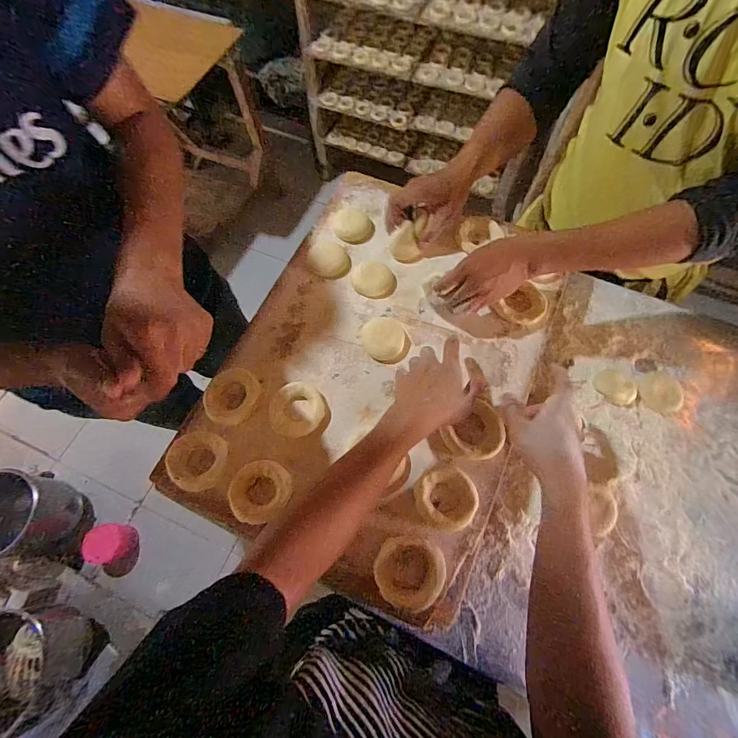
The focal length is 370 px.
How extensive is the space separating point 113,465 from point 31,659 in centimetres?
64.3

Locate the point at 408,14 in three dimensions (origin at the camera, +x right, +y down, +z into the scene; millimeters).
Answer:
(127, -1130, 1194)

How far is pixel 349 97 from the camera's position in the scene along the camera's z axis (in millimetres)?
1567

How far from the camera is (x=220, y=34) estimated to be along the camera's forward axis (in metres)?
1.40

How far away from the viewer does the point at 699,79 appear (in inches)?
17.41

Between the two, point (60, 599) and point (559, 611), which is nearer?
point (559, 611)

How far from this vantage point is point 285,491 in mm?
479

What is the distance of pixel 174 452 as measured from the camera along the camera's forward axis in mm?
490

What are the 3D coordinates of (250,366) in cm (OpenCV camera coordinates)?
(-17.4, -0.4, 54.7)

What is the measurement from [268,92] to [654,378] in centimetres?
183.5

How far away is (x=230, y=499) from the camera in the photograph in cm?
47.6

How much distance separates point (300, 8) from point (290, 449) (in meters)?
1.63

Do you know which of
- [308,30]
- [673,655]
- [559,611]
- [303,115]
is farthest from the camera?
[303,115]

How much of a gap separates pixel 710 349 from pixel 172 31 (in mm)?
1831

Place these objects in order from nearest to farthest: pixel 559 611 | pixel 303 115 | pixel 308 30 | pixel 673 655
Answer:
pixel 559 611 → pixel 673 655 → pixel 308 30 → pixel 303 115

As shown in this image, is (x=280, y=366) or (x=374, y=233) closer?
(x=280, y=366)

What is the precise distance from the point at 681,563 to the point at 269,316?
67.2cm

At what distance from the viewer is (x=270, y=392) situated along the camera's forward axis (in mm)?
534

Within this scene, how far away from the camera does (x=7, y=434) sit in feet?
5.03

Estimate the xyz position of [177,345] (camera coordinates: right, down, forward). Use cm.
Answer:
(-18.4, -2.3, 36.0)

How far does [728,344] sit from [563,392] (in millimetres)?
409

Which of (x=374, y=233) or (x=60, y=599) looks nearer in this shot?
(x=374, y=233)

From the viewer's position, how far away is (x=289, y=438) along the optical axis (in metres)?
0.51
